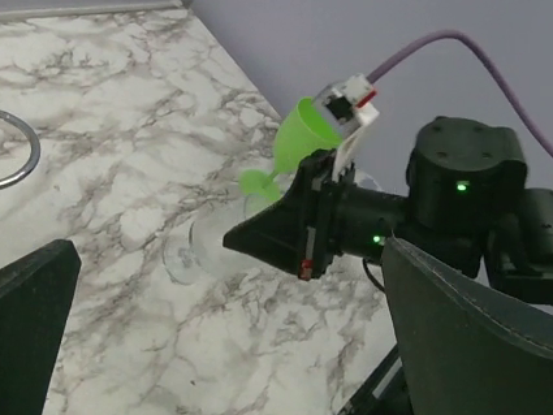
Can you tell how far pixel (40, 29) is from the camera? 73 cm
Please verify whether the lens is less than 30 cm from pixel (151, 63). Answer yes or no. no
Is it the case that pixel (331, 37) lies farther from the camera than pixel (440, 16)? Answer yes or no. yes
